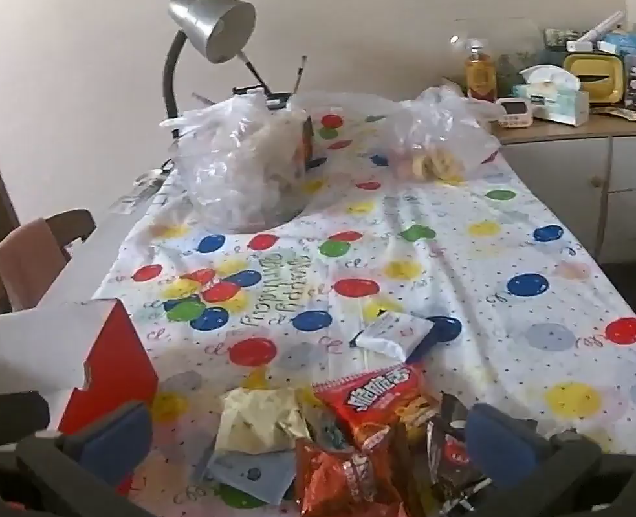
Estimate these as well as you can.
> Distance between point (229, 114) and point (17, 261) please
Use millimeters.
Close to 546 millimeters.
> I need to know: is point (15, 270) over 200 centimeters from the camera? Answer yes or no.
No.
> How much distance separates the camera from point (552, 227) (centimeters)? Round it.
It's about 61 centimeters away.
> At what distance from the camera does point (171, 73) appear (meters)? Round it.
Around 0.97 meters.
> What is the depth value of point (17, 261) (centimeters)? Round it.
Estimated at 86 centimeters.
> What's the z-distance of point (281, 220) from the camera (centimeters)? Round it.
It's about 75 centimeters away.
